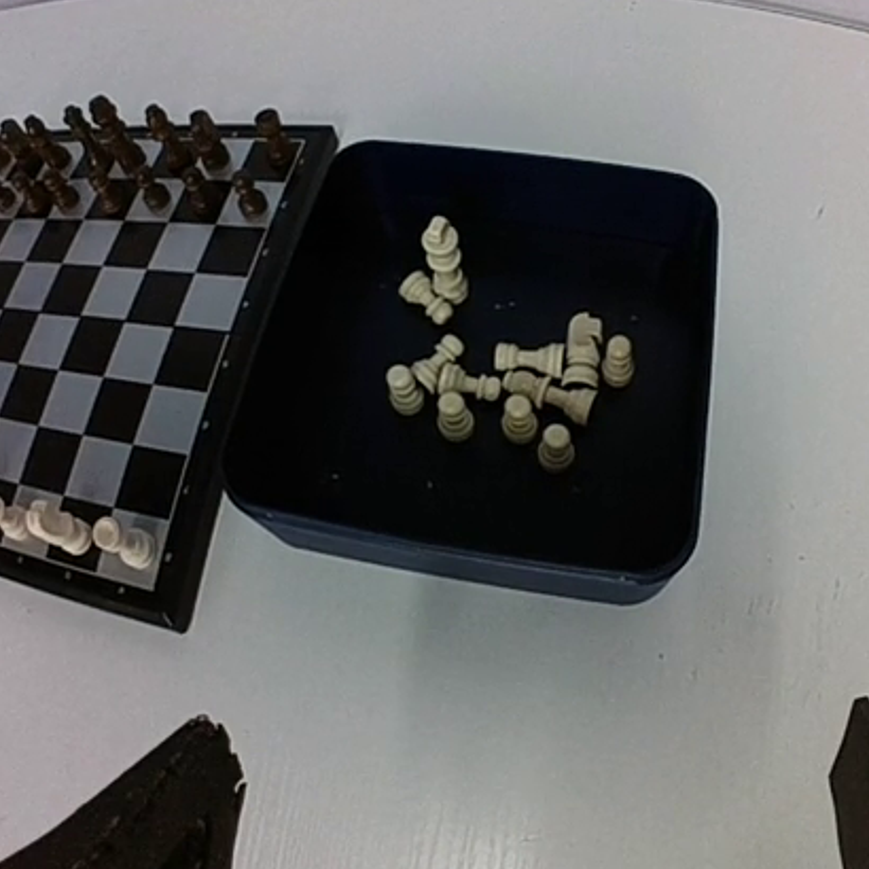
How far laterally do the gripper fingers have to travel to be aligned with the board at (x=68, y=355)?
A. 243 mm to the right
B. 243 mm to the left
B
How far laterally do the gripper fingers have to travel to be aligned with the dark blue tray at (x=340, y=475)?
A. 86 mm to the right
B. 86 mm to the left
B
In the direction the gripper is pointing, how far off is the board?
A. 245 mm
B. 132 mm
A
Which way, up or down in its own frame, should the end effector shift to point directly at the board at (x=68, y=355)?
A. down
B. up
A
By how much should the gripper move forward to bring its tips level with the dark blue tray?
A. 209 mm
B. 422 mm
A
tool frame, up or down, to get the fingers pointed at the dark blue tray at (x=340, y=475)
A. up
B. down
B
